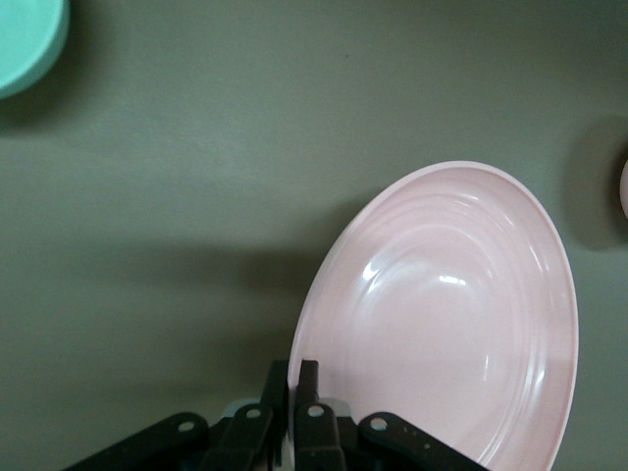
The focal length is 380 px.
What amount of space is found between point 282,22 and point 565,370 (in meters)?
0.30

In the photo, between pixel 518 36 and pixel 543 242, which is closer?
pixel 543 242

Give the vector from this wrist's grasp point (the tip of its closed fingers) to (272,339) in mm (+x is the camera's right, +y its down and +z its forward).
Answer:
(-26, 19, 146)

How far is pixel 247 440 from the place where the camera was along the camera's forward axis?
0.339ft

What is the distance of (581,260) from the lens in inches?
14.94

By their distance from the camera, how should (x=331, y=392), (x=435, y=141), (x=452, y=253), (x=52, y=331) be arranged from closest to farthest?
(x=331, y=392), (x=452, y=253), (x=52, y=331), (x=435, y=141)

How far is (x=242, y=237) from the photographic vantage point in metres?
0.30

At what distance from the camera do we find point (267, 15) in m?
0.28

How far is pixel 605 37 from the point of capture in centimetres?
35.9

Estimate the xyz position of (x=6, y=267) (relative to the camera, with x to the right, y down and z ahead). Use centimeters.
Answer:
(-21.3, 1.9, 25.8)

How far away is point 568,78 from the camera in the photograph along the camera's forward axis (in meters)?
0.35

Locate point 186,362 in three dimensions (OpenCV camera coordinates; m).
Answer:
(-0.101, 0.096, 0.295)

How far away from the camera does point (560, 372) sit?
0.666ft

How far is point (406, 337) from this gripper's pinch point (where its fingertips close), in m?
0.06

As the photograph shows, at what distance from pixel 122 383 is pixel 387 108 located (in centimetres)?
30.0

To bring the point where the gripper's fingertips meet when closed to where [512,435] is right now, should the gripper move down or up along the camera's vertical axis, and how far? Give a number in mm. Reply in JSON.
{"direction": "down", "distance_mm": 43}

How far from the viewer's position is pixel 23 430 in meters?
0.27

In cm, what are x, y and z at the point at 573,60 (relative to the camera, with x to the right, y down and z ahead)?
(24.0, -16.8, 35.3)

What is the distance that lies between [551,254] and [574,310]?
0.03 metres

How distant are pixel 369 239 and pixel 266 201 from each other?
15.7 centimetres

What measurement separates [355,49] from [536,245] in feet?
0.68

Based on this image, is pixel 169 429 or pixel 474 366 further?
pixel 474 366

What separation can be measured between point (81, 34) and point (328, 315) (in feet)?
0.83

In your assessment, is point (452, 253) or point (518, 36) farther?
point (518, 36)

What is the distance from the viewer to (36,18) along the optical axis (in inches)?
9.13

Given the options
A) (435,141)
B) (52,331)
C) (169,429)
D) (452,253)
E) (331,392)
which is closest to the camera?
(169,429)

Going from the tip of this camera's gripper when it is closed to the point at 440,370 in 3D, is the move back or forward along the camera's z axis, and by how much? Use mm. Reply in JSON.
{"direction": "forward", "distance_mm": 27}
